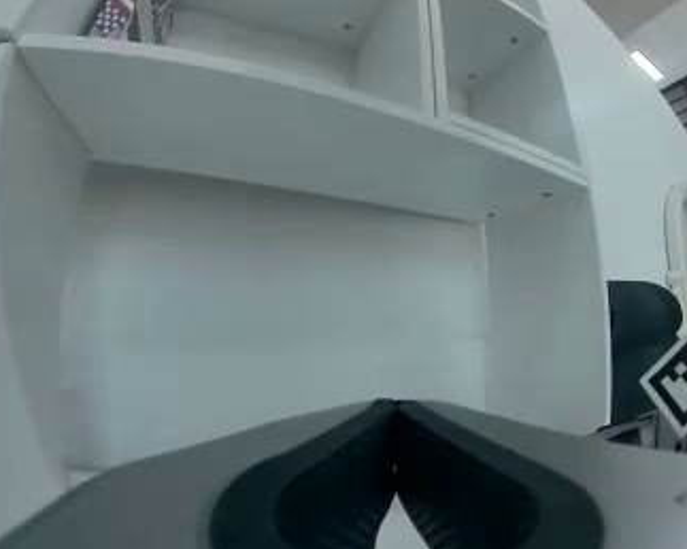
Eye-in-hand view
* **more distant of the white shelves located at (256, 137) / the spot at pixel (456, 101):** The spot at pixel (456, 101)
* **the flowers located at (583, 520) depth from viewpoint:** No flowers visible
